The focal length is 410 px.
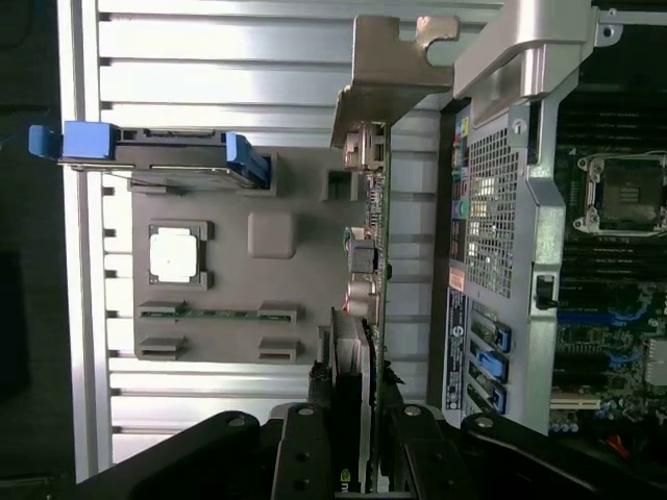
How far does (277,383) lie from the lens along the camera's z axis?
403 millimetres

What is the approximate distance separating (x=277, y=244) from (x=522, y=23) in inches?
7.26

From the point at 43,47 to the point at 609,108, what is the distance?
4.806 ft

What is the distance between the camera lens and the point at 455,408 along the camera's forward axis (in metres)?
0.391

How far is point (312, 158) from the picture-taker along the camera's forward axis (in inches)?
15.05

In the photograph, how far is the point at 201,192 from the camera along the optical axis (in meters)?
0.381

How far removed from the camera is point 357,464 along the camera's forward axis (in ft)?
0.400

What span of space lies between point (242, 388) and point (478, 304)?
24.0 cm

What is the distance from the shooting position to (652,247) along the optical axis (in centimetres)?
38.0

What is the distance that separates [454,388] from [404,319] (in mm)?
80

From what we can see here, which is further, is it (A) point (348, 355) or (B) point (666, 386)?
(B) point (666, 386)

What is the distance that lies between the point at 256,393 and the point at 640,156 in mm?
424

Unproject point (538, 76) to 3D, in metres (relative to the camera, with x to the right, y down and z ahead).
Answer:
(0.115, -0.099, 0.226)

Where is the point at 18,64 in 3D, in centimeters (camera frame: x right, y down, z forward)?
(-93.4, -56.7, 120.7)

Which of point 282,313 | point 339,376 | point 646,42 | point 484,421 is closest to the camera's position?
point 484,421

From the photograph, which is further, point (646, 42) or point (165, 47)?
point (165, 47)

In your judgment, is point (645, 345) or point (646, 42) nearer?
point (646, 42)

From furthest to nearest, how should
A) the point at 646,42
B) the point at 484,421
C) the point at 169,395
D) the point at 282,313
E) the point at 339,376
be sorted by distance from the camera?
the point at 169,395 → the point at 282,313 → the point at 646,42 → the point at 339,376 → the point at 484,421

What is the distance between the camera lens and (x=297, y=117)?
15.12 inches

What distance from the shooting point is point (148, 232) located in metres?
0.381

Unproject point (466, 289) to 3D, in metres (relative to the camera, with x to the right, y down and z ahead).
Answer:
(0.110, 0.028, 0.336)

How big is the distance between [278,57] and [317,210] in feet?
0.480

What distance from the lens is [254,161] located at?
0.286 meters
